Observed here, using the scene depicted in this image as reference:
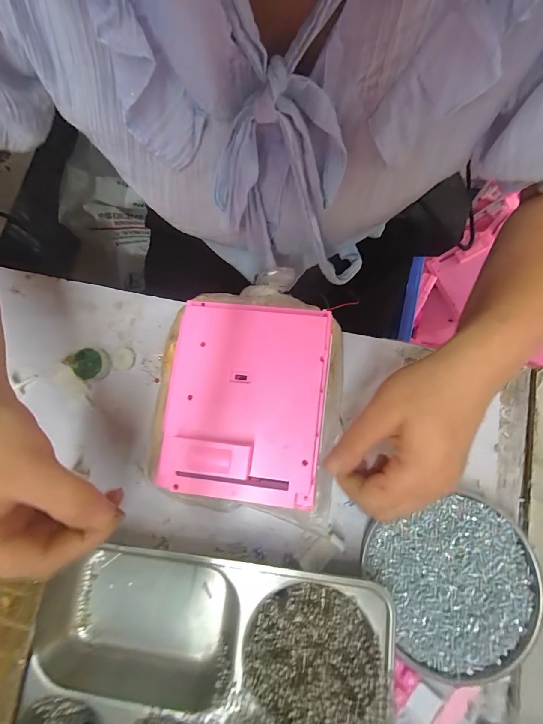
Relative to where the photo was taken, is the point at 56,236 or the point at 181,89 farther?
the point at 56,236

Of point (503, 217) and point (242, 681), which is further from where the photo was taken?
point (503, 217)

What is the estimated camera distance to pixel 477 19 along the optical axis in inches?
6.19

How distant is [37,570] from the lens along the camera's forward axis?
17.1cm

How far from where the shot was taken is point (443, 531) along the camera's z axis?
10.64 inches

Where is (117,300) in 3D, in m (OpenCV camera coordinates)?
(-0.165, -0.066, 0.346)

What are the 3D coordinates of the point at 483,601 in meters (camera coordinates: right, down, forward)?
(0.168, 0.190, 0.255)

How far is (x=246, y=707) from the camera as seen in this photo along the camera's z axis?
228 mm

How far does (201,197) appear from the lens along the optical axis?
25.0 centimetres

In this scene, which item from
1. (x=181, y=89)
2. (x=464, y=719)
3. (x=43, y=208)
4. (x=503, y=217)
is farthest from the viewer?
(x=43, y=208)

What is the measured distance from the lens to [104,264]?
78.5 cm

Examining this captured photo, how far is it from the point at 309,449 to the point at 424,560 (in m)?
0.140

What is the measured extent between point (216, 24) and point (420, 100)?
0.395ft

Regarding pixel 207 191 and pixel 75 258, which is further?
pixel 75 258

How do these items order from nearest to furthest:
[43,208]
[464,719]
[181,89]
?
[181,89]
[464,719]
[43,208]

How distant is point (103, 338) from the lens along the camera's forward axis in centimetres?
33.7

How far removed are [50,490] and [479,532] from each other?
1.013 ft

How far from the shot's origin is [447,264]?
68.7 cm

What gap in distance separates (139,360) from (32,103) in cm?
20.8

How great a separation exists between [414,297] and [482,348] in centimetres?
42.0

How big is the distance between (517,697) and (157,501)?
1.085 feet

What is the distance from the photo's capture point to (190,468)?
23.7cm

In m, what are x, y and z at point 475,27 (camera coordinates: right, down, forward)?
(0.101, -0.166, 0.160)
